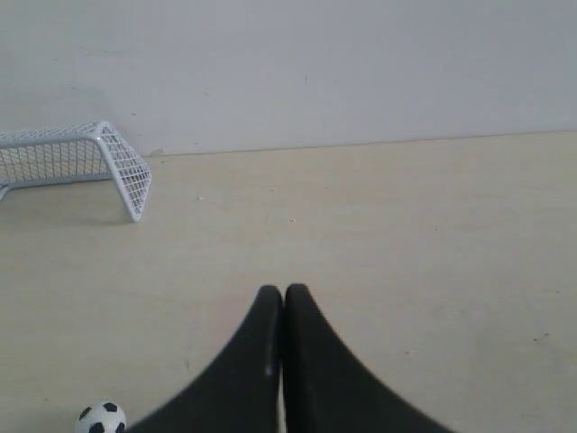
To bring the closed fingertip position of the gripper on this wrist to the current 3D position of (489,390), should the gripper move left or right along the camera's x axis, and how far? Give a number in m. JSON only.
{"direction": "right", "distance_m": 0.157}

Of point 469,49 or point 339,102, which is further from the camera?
point 339,102

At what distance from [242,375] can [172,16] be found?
47.7 cm

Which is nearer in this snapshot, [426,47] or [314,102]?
[426,47]

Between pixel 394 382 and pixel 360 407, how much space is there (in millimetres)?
324

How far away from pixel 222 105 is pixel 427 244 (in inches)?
11.67

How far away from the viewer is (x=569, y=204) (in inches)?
19.12

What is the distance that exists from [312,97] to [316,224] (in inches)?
6.34

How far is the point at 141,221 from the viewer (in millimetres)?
529

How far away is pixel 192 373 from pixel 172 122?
32.5 cm

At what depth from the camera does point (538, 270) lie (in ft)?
1.40

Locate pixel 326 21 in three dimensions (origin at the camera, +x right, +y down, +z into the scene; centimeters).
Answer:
(4.3, -19.0, 48.0)

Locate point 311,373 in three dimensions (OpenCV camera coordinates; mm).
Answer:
(4, 30, 76)

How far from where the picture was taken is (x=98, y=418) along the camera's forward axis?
326 millimetres

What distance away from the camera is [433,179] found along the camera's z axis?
535 millimetres

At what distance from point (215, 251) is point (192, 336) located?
0.10 metres

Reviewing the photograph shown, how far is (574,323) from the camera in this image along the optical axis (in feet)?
1.25

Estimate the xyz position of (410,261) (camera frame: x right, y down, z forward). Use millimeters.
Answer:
(124, 63, 447)

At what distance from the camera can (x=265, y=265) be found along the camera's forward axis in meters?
0.46

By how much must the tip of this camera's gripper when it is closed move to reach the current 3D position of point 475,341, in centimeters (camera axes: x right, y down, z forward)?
(15.9, 8.9, 25.8)

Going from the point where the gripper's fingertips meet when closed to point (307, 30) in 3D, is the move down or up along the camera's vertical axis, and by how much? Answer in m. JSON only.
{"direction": "up", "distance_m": 0.215}

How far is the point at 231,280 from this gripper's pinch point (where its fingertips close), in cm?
33.8

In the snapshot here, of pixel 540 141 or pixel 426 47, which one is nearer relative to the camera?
pixel 426 47

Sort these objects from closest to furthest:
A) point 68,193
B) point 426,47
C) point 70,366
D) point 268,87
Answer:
1. point 70,366
2. point 426,47
3. point 268,87
4. point 68,193

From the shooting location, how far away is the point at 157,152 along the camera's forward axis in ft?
2.02

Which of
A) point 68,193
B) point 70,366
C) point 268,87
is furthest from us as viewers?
point 68,193

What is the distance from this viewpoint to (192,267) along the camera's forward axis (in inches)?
18.42
